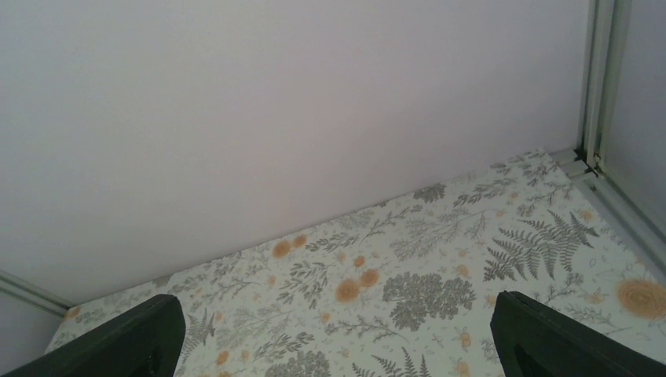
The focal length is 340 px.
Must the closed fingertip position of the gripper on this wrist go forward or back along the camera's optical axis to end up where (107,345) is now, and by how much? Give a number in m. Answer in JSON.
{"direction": "back", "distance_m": 0.028}

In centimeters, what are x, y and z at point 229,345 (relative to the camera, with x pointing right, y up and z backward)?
(-17.5, -25.6, -56.0)

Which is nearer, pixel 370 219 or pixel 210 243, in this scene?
pixel 370 219

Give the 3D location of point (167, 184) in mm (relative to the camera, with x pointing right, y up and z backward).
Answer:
(-289, 13, -581)

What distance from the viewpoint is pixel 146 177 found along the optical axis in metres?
0.57

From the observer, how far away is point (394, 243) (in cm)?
56.2

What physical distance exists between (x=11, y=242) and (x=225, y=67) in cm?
61.7

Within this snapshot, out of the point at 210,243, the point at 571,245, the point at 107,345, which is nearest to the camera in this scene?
the point at 107,345

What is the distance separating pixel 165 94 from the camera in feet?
1.53

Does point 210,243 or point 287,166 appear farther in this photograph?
point 210,243

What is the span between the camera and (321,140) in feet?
1.75

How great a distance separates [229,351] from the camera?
0.55 m

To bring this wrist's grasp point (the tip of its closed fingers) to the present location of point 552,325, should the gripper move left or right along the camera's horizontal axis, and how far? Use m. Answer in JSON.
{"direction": "right", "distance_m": 0.044}

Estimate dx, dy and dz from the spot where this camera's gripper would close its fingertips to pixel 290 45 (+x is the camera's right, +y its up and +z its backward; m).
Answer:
(-0.057, 0.219, -0.332)

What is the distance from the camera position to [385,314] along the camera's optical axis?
485mm

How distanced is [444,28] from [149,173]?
50.1 cm

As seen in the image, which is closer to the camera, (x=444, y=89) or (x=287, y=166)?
(x=444, y=89)

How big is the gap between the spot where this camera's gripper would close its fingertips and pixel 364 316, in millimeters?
431

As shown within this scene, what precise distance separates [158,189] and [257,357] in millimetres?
331

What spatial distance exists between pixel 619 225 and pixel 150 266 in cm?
85.2

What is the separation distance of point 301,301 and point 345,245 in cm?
12.1

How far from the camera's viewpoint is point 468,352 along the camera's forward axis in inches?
16.08

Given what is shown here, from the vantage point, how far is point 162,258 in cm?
72.7

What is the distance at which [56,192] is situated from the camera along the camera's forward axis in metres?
0.58

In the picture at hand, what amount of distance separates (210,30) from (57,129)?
0.29 meters

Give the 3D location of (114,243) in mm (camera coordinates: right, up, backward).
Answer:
(-453, -108, -687)

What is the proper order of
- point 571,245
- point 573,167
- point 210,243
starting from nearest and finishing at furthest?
point 571,245 → point 573,167 → point 210,243
